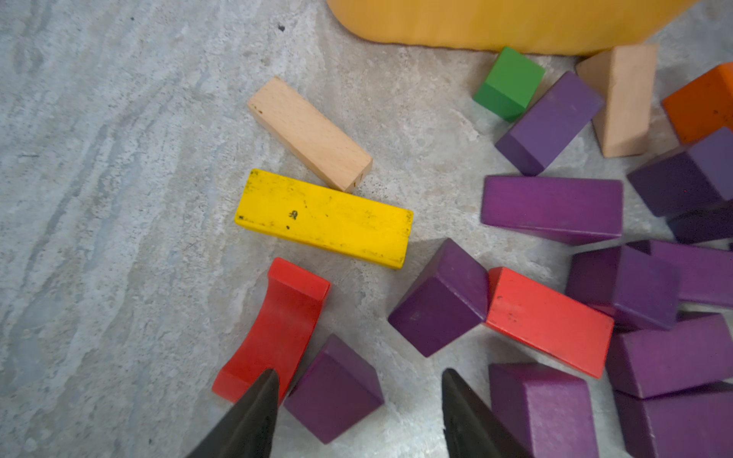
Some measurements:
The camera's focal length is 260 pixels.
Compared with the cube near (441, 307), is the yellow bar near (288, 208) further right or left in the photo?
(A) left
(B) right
(A) left
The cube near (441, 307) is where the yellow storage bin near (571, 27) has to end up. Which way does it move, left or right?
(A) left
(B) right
(A) left
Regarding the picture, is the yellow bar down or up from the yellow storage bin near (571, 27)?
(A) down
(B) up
(A) down
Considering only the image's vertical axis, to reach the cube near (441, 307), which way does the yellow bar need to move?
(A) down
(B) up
(A) down
